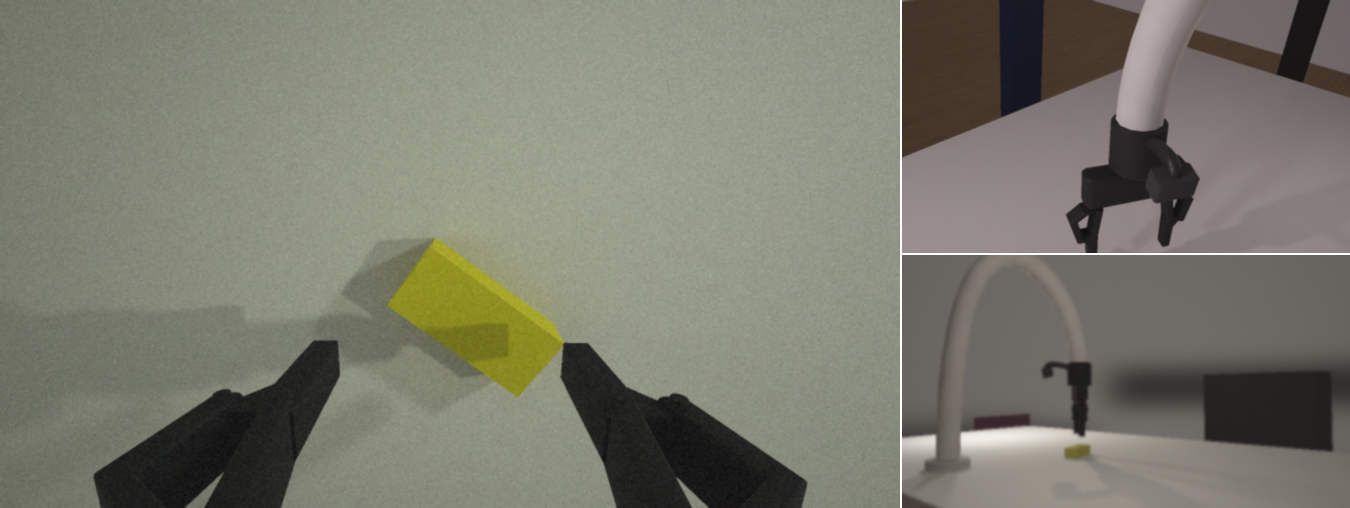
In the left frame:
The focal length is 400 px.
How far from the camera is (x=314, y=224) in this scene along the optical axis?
193 millimetres

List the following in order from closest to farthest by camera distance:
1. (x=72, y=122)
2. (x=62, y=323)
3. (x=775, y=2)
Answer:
(x=775, y=2)
(x=72, y=122)
(x=62, y=323)

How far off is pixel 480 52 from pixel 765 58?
0.119m

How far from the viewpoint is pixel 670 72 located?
0.171m

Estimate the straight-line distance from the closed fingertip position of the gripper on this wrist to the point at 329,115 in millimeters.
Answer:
120

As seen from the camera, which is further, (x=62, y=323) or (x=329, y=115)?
(x=62, y=323)

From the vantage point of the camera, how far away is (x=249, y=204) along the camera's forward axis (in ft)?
0.632

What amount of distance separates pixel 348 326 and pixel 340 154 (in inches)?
3.34

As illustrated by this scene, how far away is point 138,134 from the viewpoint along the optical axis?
188mm

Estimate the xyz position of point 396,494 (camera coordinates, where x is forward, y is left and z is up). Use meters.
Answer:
(0.223, 0.030, -0.134)

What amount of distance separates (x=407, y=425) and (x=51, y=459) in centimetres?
20.8

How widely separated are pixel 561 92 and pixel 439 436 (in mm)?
181

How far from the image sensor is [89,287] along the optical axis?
206 mm

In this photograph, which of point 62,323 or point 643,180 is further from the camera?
point 62,323

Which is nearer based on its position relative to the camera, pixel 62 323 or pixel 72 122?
pixel 72 122

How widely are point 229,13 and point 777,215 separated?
25.9cm

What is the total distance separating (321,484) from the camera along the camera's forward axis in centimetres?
22.4

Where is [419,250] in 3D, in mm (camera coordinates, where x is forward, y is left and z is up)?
(193, 15, 2)

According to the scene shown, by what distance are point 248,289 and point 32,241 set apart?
112 mm

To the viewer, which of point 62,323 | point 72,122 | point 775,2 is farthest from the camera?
point 62,323

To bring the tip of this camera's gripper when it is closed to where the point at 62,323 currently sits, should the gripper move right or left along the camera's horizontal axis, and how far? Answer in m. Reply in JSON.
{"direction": "left", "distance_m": 0.204}

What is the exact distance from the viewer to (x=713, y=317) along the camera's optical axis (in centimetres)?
19.2

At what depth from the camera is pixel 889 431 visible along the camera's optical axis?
19.9cm

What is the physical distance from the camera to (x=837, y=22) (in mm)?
164

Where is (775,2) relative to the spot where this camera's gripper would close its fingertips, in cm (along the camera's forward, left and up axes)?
(1.5, -13.2, 14.2)

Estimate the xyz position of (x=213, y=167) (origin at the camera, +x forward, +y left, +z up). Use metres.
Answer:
(0.190, 0.111, 0.041)
